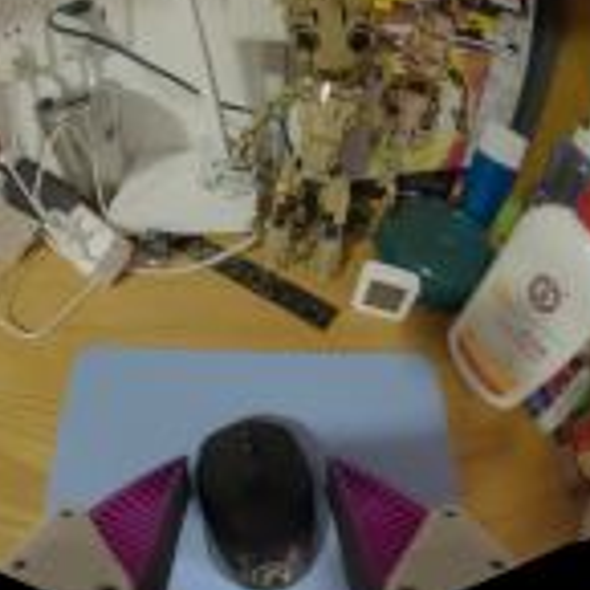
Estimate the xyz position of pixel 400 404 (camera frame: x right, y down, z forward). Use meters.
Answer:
(0.073, 0.073, 0.227)

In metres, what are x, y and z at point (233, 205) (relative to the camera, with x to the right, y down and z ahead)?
(-0.054, -0.083, 0.317)

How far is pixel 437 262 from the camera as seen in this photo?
0.899ft

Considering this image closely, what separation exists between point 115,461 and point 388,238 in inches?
10.35

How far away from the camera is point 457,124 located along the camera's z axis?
303 millimetres

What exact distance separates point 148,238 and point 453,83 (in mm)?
317

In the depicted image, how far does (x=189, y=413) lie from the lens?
0.687 feet

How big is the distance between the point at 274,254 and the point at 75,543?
0.804ft

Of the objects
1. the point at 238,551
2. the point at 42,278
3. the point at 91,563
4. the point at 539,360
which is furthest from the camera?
the point at 42,278

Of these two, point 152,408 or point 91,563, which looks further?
point 152,408

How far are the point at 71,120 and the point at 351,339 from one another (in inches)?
12.01

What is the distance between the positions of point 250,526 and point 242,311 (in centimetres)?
16.3

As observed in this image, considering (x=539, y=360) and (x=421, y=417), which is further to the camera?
(x=421, y=417)

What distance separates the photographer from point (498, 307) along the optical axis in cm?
20.0

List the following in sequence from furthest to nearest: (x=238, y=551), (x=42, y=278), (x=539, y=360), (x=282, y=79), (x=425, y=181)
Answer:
(x=425, y=181), (x=282, y=79), (x=42, y=278), (x=539, y=360), (x=238, y=551)

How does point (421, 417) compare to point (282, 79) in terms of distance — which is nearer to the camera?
point (421, 417)

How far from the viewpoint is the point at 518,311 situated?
0.184 meters

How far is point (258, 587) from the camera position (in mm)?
125

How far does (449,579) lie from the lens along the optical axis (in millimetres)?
61

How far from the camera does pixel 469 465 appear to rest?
20.1cm

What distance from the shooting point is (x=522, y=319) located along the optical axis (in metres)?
0.182

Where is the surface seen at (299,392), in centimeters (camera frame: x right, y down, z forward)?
(0.3, 6.3, 22.7)
